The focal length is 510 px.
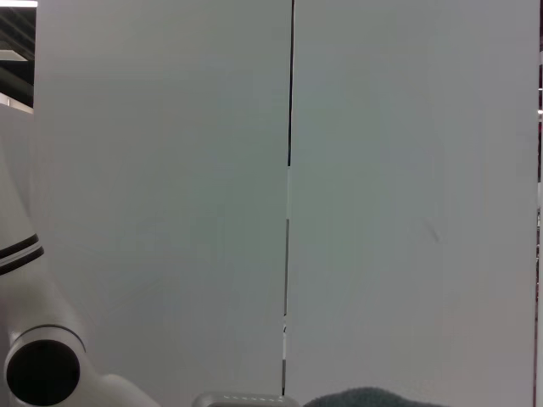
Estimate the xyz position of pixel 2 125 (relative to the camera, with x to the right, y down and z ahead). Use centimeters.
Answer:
(-41.9, -12.0, 79.1)

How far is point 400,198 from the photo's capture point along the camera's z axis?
799 mm

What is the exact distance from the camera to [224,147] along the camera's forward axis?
0.80 m

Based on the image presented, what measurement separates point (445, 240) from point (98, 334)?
0.55 m

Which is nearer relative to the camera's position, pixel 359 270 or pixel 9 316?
pixel 9 316

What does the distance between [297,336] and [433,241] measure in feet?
0.84

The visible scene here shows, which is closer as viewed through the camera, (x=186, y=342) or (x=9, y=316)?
(x=9, y=316)

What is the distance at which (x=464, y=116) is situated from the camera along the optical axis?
2.619 ft

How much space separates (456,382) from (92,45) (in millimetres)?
762

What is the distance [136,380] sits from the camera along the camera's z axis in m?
0.79

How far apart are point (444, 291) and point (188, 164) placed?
1.447ft

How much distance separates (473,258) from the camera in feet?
2.61

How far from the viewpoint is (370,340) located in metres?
0.80

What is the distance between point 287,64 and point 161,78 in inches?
7.71

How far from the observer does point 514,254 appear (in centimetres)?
79.5

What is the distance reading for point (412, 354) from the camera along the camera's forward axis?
2.612 feet

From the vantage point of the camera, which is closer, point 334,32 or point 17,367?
point 17,367

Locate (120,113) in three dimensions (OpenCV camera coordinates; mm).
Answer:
(-242, -141, 796)

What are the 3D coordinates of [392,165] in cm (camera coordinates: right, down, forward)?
(17.9, -6.1, 79.9)

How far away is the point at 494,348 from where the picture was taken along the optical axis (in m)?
0.80

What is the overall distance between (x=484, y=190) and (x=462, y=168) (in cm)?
4.7
